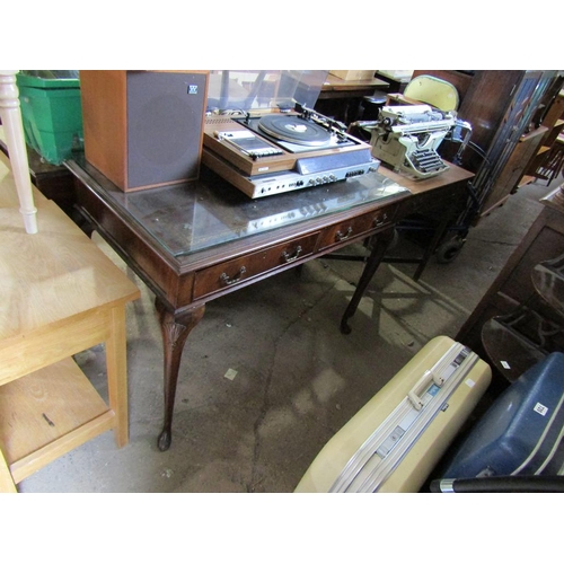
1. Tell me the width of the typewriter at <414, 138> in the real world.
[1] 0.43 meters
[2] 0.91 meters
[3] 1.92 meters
1
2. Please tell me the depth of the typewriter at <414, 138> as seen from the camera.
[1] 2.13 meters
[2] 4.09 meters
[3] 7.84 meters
1
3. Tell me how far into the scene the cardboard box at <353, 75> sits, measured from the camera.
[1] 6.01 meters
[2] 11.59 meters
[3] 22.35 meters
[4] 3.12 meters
4
